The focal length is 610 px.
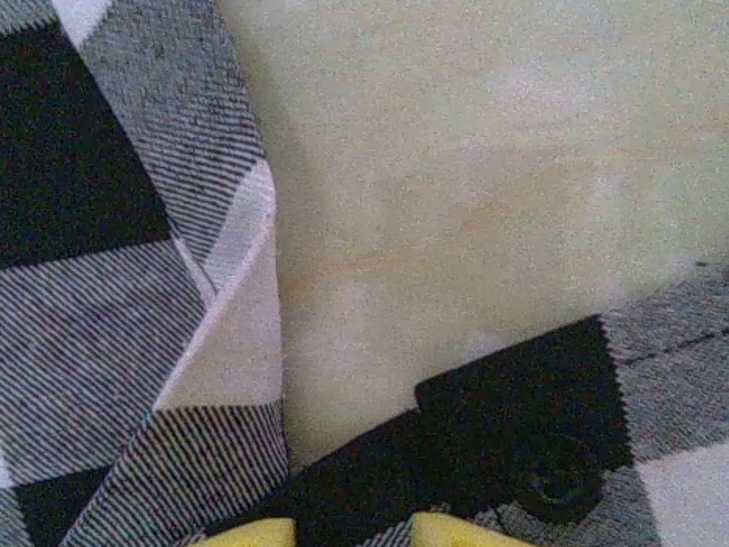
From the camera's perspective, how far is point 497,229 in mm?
92

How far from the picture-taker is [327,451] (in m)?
0.10

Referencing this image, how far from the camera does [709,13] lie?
0.280ft

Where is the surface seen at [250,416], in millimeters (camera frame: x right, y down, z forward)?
(-18, 22, 93)

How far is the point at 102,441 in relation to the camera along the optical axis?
0.10 meters

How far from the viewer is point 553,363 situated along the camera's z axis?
0.09 metres

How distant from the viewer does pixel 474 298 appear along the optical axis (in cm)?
9.3

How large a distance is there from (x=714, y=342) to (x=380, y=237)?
51 millimetres

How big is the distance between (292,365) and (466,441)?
1.19 inches

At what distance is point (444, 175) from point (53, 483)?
82 millimetres

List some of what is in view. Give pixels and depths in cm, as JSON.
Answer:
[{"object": "black button", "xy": [556, 476], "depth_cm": 9.1}]

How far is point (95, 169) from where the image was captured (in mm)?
96

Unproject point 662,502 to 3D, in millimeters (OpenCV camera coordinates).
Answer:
(45, 35, 92)

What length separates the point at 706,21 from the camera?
85 millimetres
